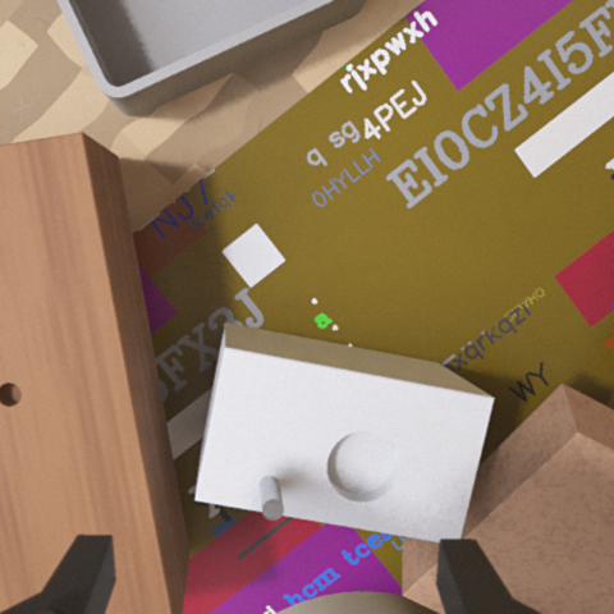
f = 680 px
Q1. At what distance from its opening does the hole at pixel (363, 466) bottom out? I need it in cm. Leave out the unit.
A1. 0.7

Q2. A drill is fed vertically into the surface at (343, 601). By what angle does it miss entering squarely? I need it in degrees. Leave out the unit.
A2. 88

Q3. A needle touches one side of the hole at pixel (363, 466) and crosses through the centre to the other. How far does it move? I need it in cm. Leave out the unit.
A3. 2.4

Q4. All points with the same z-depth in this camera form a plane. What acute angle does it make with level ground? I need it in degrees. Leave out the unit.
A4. 9

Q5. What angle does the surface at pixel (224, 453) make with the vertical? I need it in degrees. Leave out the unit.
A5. 90

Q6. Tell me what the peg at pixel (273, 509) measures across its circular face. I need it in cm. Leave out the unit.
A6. 0.7

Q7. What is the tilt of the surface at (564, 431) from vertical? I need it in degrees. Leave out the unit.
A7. 0

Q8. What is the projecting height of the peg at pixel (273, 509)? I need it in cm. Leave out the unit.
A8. 1.9

